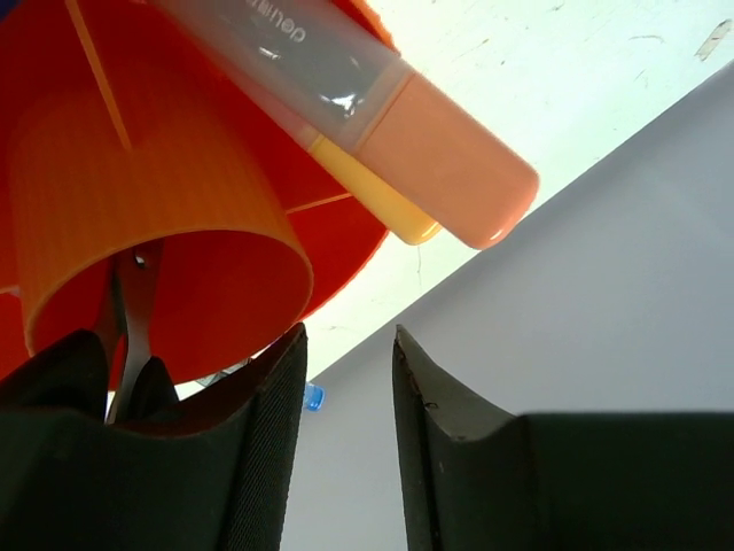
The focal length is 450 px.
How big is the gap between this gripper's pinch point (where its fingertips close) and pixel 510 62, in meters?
0.197

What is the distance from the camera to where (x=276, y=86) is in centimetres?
10.4

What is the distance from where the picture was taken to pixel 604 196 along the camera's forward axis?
425mm

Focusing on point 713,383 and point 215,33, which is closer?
point 215,33

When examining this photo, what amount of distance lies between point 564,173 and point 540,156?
5.5cm

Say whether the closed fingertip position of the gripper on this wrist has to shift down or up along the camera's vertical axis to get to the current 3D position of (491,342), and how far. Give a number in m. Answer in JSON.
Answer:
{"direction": "down", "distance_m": 0.043}

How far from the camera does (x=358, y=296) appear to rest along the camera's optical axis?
394 mm

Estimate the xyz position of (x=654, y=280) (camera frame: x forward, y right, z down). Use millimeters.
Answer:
(389, 251, -2)

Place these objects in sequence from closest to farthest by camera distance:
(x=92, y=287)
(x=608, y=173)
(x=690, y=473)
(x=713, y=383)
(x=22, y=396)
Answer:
(x=690, y=473)
(x=22, y=396)
(x=92, y=287)
(x=713, y=383)
(x=608, y=173)

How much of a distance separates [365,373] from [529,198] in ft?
1.353

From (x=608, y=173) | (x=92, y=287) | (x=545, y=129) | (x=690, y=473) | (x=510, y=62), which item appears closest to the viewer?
(x=690, y=473)

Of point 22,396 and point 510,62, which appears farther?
point 510,62

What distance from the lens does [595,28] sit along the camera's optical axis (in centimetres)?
26.3

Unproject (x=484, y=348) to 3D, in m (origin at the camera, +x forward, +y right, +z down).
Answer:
(0.447, 0.117, 0.066)

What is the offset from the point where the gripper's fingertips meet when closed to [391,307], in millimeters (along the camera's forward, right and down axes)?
(293, 30, 8)

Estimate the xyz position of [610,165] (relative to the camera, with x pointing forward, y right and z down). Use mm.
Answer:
(423, 231, -111)

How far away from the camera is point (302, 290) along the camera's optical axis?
0.124 meters

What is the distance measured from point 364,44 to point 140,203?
0.058 meters

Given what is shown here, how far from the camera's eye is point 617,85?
320mm

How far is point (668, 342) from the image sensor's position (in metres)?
0.374

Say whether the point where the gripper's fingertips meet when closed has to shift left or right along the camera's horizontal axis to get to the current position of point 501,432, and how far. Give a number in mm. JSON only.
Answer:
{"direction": "right", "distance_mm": 18}

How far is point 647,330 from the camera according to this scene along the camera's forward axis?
383 millimetres

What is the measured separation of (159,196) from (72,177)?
20 mm

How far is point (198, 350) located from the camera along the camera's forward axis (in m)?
0.131

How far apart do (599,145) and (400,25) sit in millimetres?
252

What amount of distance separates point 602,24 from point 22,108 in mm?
294

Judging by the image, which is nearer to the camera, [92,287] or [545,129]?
[92,287]
